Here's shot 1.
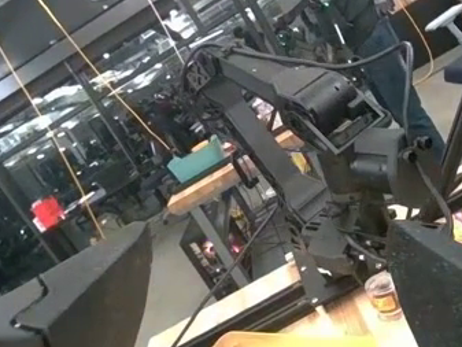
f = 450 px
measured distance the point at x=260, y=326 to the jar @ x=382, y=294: 0.2 m.
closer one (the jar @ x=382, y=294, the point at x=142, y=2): The jar @ x=382, y=294.
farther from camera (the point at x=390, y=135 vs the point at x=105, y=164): The point at x=105, y=164.
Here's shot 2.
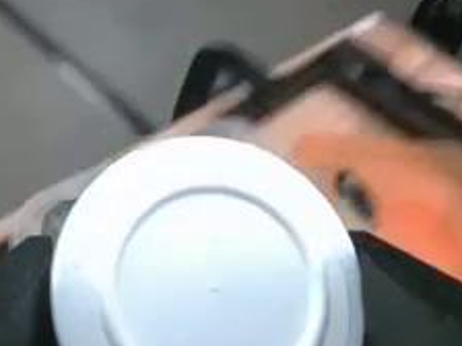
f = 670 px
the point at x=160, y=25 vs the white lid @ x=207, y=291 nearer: The white lid @ x=207, y=291.
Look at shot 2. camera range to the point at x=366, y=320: 0.1 m.
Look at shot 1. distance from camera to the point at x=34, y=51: 4.2 m.
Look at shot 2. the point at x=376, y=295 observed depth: 0.1 m.
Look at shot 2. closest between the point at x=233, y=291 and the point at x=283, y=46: The point at x=233, y=291.
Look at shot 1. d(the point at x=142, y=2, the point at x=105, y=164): 1.6 m.
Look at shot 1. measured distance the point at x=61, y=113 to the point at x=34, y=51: 0.6 m.
